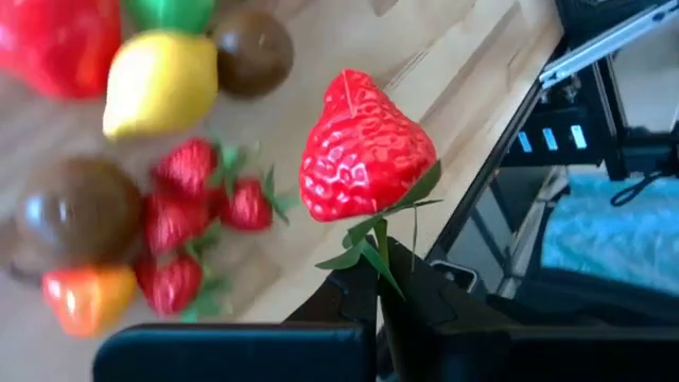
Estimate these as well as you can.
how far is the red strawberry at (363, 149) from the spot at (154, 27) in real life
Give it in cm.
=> 15 cm
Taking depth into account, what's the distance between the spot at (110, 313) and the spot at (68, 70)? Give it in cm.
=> 11 cm
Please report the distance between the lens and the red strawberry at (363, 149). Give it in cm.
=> 8 cm
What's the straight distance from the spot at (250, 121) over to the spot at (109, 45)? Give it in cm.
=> 8 cm
